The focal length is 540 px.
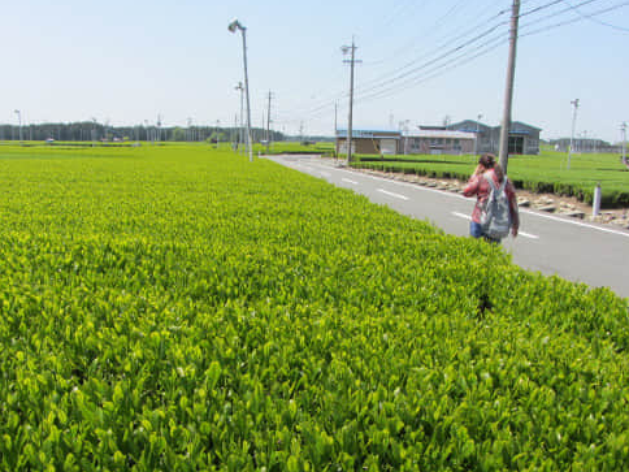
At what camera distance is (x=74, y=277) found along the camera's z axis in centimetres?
459

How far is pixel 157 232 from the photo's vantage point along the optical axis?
23.4 feet

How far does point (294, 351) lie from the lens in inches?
122

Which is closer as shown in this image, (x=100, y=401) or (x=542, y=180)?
(x=100, y=401)

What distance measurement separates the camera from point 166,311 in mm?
3639

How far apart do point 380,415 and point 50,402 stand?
57.2 inches

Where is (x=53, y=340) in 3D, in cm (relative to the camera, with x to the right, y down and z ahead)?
(-158, 63, 317)

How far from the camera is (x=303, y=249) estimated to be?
6.10 m

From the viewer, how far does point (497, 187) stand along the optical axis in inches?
322

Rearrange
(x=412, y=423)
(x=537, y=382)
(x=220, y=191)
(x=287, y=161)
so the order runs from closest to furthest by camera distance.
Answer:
1. (x=412, y=423)
2. (x=537, y=382)
3. (x=220, y=191)
4. (x=287, y=161)

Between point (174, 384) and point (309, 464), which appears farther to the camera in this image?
point (174, 384)

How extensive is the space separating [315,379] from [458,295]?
2203mm

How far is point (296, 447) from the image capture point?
2.00m

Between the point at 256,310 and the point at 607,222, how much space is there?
15759 mm

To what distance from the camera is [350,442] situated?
214cm

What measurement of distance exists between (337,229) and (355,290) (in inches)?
125

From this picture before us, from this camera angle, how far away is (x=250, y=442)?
84.0 inches

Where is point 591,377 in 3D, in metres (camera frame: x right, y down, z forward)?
(1.54, 0.79, 3.04)

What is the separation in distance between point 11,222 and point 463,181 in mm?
27526

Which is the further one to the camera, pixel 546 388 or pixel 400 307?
pixel 400 307

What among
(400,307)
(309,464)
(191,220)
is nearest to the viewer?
(309,464)

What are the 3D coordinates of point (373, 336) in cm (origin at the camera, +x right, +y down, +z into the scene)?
(37, 63, 336)

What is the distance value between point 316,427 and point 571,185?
75.6 ft
